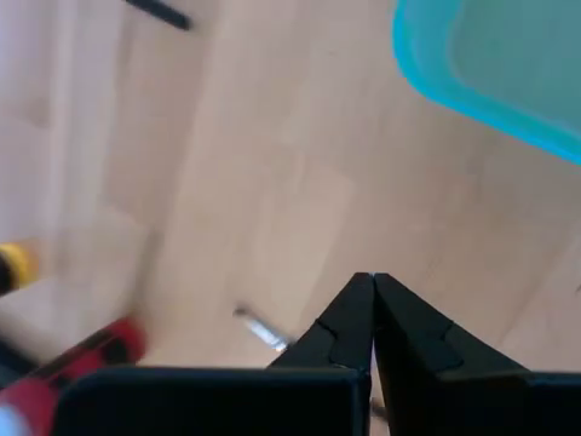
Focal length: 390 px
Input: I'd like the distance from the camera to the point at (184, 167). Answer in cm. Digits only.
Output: 22.3
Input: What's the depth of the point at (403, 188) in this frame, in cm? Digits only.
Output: 17.7
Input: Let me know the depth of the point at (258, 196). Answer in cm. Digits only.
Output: 21.0
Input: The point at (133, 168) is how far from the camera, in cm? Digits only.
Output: 23.8
